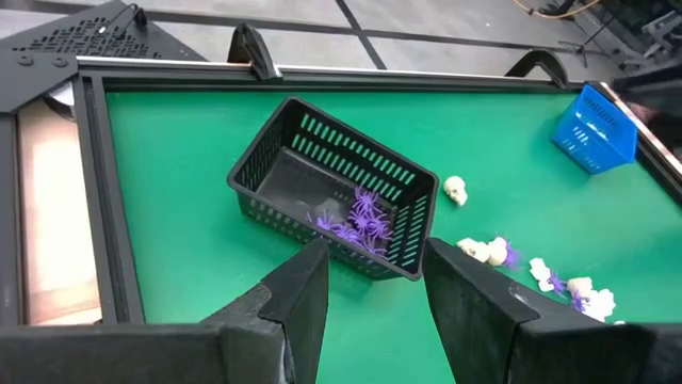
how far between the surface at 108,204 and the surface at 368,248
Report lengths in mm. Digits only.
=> 202
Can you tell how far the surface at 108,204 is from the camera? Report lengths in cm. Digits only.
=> 23.1
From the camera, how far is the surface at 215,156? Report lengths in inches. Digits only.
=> 12.0
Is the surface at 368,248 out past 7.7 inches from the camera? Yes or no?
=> Yes
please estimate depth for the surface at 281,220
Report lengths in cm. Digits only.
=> 26.4
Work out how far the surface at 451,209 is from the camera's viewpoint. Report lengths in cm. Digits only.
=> 38.9
